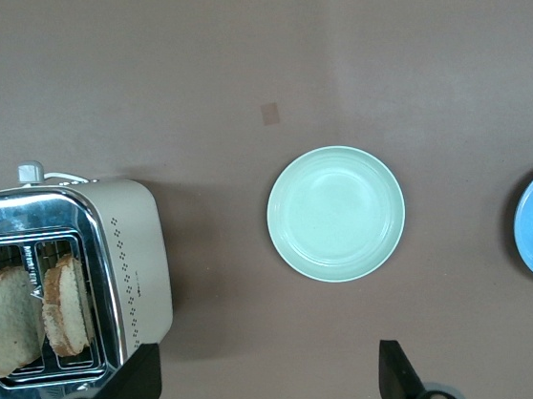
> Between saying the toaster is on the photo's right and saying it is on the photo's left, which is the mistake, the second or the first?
the first
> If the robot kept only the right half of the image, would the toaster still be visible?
no
